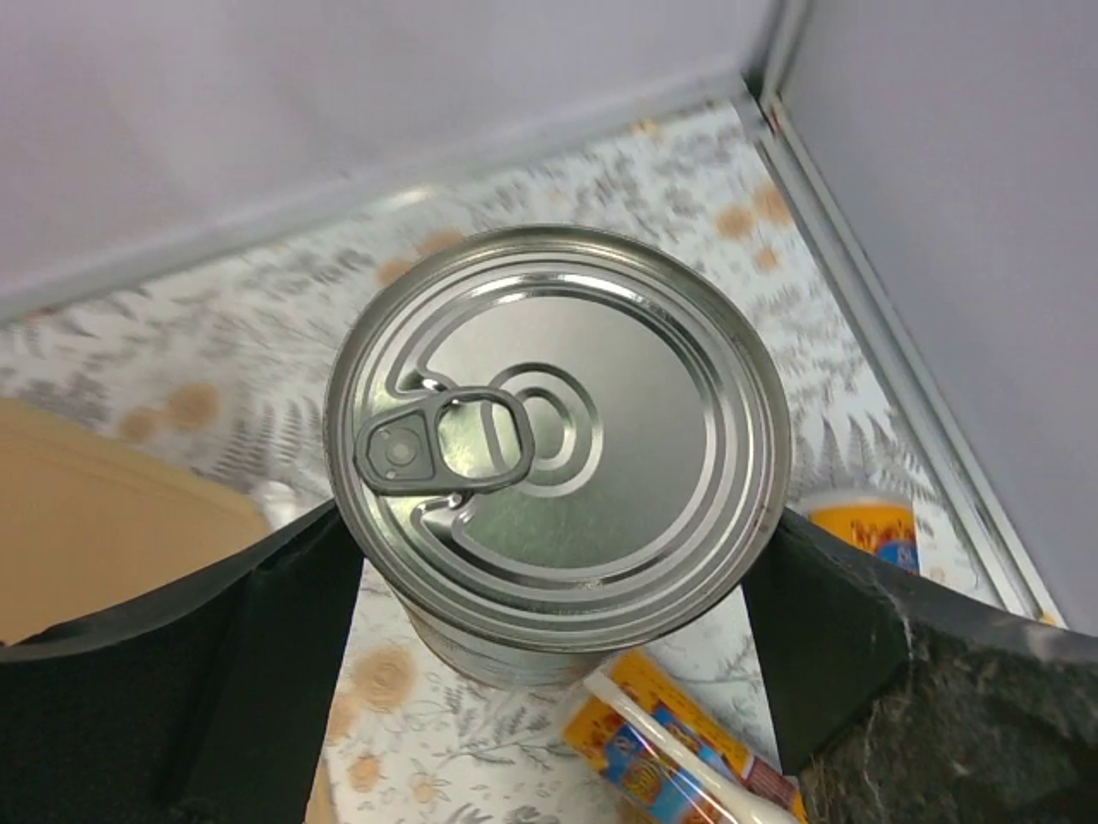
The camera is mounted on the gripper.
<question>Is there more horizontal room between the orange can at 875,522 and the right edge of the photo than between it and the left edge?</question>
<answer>No</answer>
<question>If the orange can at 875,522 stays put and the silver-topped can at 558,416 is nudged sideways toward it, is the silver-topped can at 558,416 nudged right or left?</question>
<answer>Right</answer>
